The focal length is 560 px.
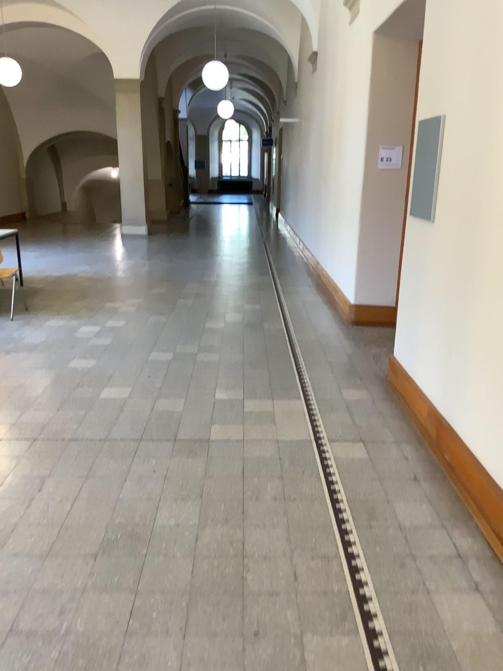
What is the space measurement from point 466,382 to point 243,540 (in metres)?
1.34

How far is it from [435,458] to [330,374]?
132 centimetres

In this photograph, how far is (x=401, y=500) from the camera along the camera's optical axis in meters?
2.68

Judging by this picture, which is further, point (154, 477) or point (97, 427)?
point (97, 427)

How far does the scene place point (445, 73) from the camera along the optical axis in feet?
10.2

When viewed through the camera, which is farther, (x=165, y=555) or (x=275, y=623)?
(x=165, y=555)

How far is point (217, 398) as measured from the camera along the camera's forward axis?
3.83 meters

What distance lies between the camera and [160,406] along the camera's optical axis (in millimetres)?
3705

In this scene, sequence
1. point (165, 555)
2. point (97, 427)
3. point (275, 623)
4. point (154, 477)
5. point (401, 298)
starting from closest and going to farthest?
1. point (275, 623)
2. point (165, 555)
3. point (154, 477)
4. point (97, 427)
5. point (401, 298)

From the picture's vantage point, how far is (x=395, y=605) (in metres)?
2.05

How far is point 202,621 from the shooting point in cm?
194

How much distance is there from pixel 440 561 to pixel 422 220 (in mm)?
2035

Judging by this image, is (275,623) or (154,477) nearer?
(275,623)

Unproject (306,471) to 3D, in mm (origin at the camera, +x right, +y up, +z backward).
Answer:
(295, -756, -2930)

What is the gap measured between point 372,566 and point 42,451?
1892 millimetres

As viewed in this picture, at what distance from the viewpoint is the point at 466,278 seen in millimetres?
2797

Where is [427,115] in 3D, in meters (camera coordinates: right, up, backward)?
(1.08, 1.30, -3.41)

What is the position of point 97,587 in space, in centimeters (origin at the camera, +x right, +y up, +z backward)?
(-58, -98, -210)

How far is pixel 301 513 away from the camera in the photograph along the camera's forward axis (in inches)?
102

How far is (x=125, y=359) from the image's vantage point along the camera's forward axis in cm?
451

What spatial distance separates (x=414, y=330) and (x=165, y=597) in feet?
7.74

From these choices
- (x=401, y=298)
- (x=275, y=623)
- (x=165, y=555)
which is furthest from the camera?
(x=401, y=298)

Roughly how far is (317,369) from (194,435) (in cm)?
139
